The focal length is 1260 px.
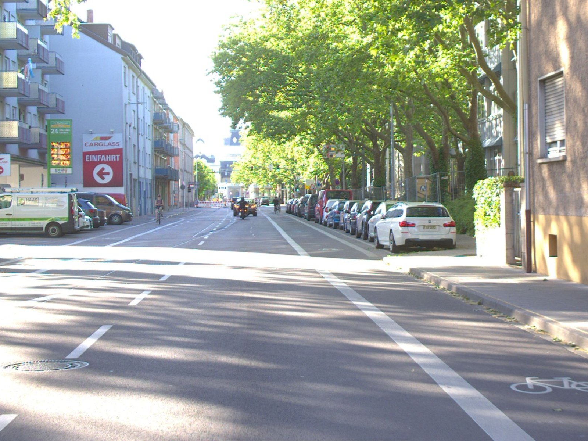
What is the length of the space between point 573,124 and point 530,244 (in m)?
4.47

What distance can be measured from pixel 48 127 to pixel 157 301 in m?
64.2

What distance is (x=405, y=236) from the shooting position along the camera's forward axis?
36.1 meters

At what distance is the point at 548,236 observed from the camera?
73.4ft

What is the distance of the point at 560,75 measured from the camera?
21858 mm

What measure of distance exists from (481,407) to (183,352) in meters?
3.97

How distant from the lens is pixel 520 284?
1935 centimetres

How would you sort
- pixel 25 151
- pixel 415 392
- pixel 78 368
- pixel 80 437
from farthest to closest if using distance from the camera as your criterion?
pixel 25 151 > pixel 78 368 > pixel 415 392 > pixel 80 437

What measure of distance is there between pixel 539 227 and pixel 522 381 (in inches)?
516

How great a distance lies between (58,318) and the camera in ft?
50.0

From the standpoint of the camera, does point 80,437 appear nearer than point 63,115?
Yes

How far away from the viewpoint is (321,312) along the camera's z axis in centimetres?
1605

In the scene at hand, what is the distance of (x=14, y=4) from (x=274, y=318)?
2525 inches

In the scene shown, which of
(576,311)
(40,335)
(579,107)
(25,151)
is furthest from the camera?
(25,151)

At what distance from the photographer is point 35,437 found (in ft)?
25.8

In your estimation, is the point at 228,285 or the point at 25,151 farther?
the point at 25,151

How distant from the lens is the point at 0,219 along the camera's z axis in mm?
54354

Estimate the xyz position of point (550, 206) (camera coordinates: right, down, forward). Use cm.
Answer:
(456, -25, 2236)

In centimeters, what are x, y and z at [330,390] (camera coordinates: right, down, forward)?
(28, 131, 974)

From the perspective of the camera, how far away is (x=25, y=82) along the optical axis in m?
72.6

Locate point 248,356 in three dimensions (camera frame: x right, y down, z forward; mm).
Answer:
(-420, 1247, 11665)

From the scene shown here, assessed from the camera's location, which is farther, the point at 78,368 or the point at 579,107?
the point at 579,107

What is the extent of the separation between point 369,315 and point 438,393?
6078 millimetres
